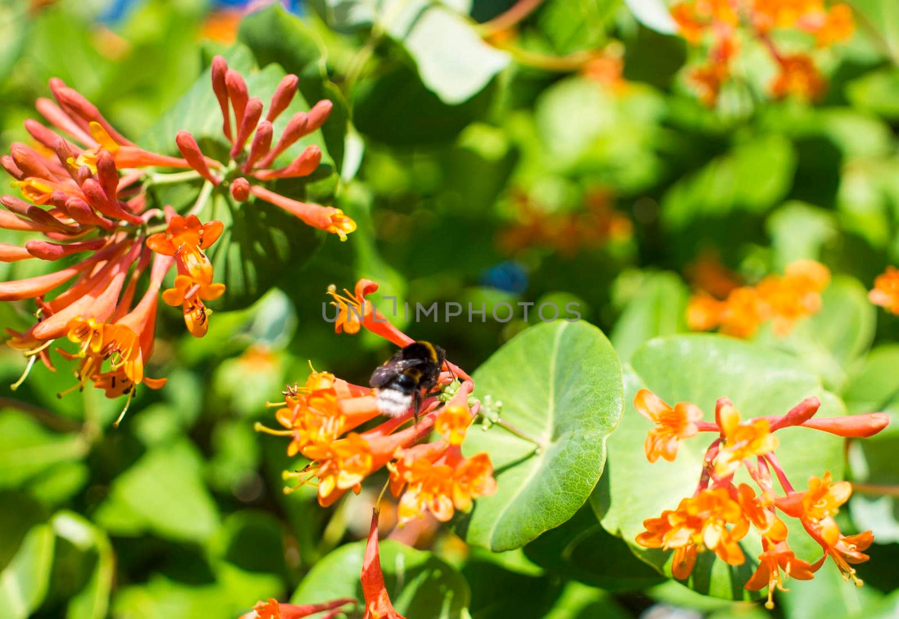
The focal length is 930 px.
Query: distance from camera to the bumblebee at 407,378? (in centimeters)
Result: I'd estimate 17.4 cm.
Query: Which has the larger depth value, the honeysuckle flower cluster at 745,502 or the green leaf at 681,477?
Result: Probably the green leaf.
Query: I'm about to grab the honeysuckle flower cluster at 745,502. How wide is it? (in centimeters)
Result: 4.5 cm or so.
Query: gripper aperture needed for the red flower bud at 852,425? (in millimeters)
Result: About 4 mm.
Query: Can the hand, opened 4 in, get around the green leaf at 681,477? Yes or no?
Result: yes
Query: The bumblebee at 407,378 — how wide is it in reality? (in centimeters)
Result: It's about 1.0 cm across.
